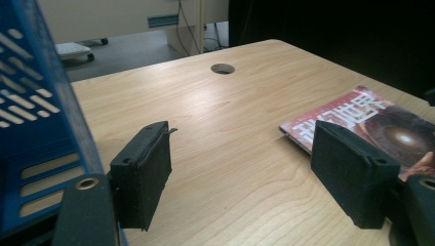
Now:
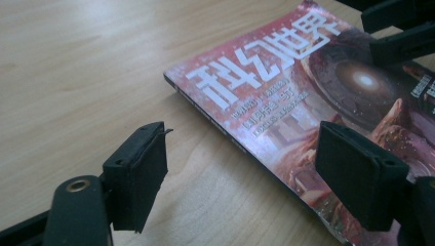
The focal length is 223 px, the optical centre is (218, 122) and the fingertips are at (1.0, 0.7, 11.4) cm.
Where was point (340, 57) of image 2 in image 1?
[386, 123]
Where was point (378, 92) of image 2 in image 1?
[414, 146]
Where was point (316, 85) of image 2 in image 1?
[370, 139]
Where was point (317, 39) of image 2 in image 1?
[369, 111]
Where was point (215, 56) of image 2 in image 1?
[306, 118]
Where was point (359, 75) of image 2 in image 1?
[400, 135]
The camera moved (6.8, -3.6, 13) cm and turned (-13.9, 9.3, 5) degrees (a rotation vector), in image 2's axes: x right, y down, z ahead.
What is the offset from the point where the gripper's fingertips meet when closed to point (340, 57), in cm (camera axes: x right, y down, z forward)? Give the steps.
In image 1: (386, 123)
Lens distortion: small
Corrected for the turn = (386, 123) rotated by (13.9, -9.3, -5) degrees = (337, 58)
Parallax in x = 337 − 340 = -3 px, too small to triangulate
Estimated depth ≈ 19.3 cm
Right of the camera = (x − centre x) × depth ÷ focal length = (340 − 218) × 19.3 ÷ 223 = 10.6 cm
Down from the camera = (y − centre y) × depth ÷ focal length = (57 − 122) × 19.3 ÷ 223 = -5.6 cm
Offset = (right, down, depth) − fingertips = (10.6, -5.6, 19.3) − (1.0, 0.7, 11.4) = (9.6, -6.3, 7.9) cm
Would closing now pinch that exact spot? no
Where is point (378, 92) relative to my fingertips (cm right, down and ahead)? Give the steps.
In image 1: (414, 146)
Lens distortion: small, but the shift is too small to rely on once the turn is undone
Estimated depth ≈ 17.0 cm
Right of the camera = (x − centre x) × depth ÷ focal length = (378 − 218) × 17.0 ÷ 223 = 12.2 cm
Down from the camera = (y − centre y) × depth ÷ focal length = (92 − 122) × 17.0 ÷ 223 = -2.3 cm
Offset = (right, down, depth) − fingertips = (12.2, -2.3, 17.0) − (1.0, 0.7, 11.4) = (11.2, -3.0, 5.6) cm
Would closing now pinch that exact spot? no
